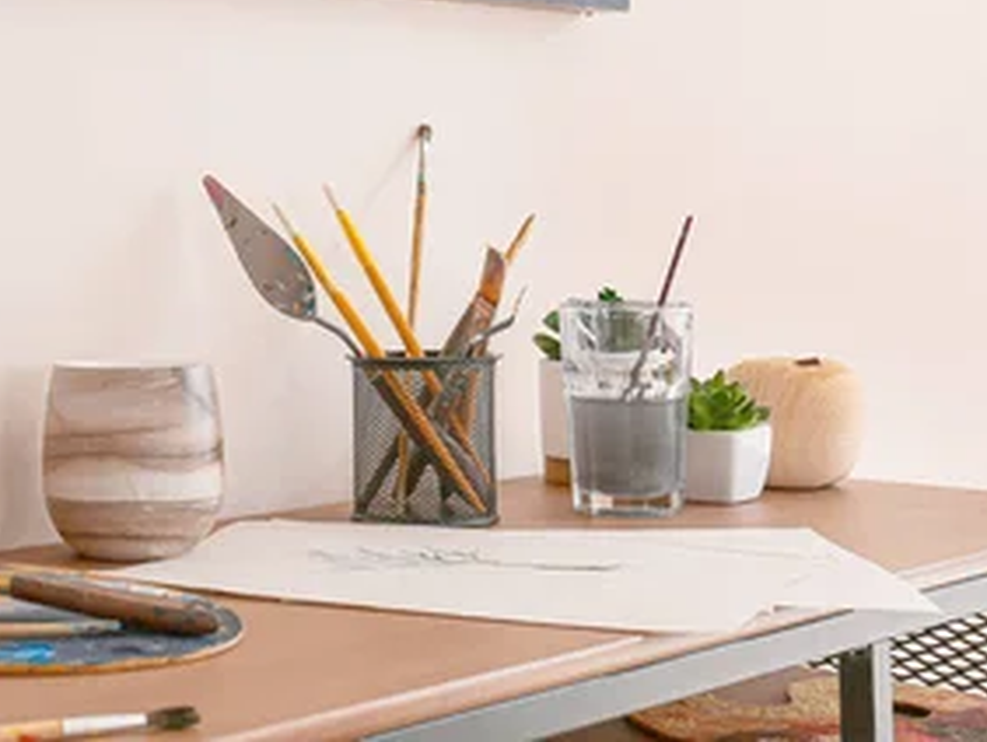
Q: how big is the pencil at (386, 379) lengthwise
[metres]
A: about 0.2 meters
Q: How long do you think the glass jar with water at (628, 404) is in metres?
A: about 0.1 meters
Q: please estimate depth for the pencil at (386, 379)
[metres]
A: about 1.6 meters
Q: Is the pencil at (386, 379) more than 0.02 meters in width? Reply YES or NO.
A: NO
